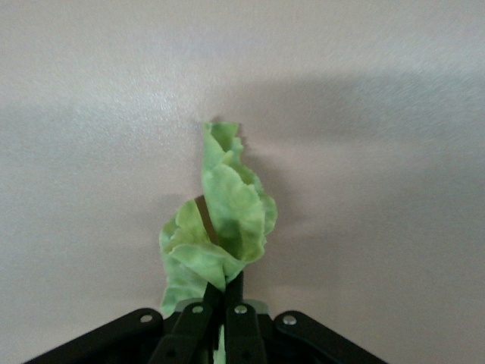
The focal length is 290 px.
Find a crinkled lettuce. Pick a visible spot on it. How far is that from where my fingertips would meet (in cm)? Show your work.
Where the fingertips would meet: at (226, 296), depth ≈ 16.4 cm
Crinkled lettuce: at (241, 210), depth ≈ 14.0 cm
Forward = object depth − fingertip depth = 14.0 − 16.4 = -2.4 cm
Right of the fingertips ≈ 0.9 cm
Down from the fingertips ≈ -5.0 cm
Total distance = √(forward² + right² + down²) = √((-2.4)² + 0.9² + (-5.0)²) = 5.6 cm
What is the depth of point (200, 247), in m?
0.139
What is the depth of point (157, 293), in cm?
18.5
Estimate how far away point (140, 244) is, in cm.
17.7
